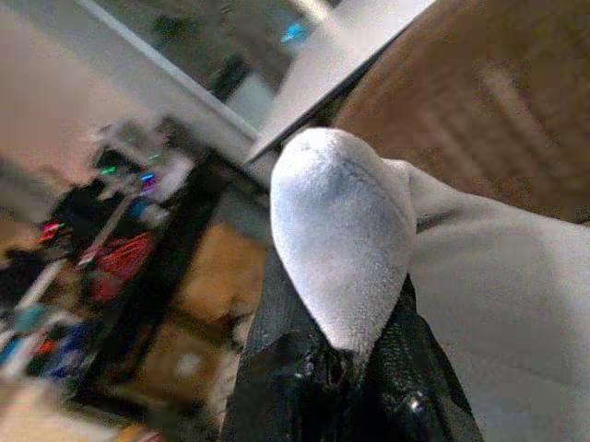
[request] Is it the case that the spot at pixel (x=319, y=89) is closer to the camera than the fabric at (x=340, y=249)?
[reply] Nope
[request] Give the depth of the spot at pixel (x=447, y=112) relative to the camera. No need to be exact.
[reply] Looks like 55 cm.
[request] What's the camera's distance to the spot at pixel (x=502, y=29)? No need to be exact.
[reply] Close to 48 cm.
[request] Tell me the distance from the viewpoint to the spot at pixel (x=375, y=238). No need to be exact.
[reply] 6 cm or so.
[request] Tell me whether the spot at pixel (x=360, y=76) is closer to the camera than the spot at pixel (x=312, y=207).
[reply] Nope
